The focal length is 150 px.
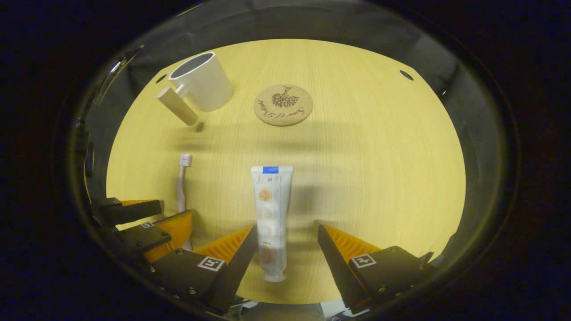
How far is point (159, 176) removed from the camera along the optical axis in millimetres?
188

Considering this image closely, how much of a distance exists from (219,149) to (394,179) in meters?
0.247

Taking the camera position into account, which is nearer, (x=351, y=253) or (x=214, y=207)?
(x=351, y=253)

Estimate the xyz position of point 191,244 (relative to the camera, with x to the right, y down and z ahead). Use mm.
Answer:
(-132, 117, 161)

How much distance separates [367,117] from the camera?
182mm

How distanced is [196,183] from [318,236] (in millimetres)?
174

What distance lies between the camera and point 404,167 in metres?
0.160

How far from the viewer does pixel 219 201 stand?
17.2 cm

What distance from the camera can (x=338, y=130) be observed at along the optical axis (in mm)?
180

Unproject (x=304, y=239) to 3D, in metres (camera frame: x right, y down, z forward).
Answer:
(0.027, 0.085, 0.155)

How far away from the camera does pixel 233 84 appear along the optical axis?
218 millimetres

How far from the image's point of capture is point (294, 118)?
0.185m

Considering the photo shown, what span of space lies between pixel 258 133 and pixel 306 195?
4.31 inches

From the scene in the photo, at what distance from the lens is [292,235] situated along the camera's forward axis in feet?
0.515

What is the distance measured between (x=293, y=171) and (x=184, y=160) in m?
0.157

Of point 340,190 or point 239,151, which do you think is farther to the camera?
point 239,151

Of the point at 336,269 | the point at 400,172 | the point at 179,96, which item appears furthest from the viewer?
the point at 400,172

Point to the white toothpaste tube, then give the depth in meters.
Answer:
(269, 214), 0.141 meters
